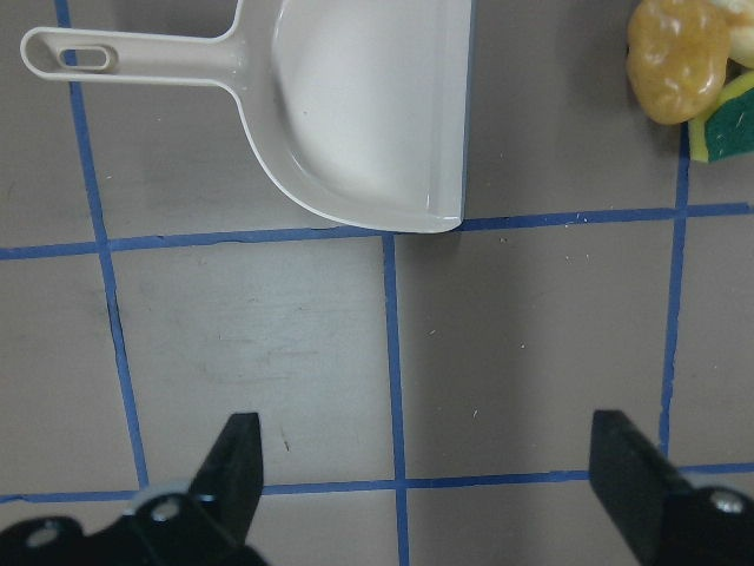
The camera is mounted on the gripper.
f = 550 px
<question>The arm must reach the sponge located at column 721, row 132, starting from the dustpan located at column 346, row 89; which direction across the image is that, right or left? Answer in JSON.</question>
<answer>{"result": "right"}</answer>
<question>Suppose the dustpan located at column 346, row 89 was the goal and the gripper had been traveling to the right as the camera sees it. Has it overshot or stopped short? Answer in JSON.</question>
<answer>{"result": "overshot"}</answer>
